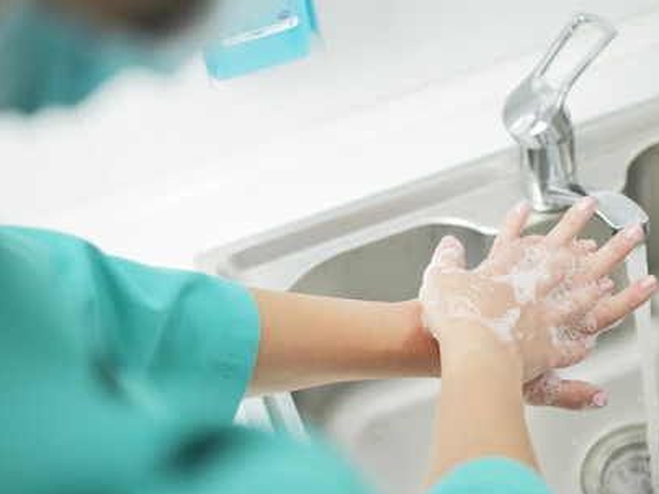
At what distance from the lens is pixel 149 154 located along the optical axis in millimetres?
1160

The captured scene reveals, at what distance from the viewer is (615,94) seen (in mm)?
1173

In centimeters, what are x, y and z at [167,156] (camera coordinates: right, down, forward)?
(-17, -10, 117)

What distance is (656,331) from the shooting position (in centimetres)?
119

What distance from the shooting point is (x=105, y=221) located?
1164 mm

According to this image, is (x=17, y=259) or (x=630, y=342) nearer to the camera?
(x=17, y=259)

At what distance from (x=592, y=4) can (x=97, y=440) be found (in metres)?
0.97

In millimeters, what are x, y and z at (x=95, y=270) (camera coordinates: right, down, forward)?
(-148, 15, 696)

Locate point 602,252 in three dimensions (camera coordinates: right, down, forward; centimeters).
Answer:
(24, 0, 93)

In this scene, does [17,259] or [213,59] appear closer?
[17,259]

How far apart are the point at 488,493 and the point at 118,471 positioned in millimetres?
241

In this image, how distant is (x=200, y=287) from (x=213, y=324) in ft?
0.09

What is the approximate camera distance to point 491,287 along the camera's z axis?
85cm

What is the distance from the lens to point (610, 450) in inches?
44.3

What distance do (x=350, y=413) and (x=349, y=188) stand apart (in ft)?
0.79

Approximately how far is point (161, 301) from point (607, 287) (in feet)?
1.28

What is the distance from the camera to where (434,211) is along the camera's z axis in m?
1.12

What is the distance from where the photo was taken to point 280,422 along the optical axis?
0.96 meters

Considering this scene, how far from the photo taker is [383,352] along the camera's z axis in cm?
87

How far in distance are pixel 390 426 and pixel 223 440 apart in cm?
79

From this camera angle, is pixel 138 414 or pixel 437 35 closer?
pixel 138 414
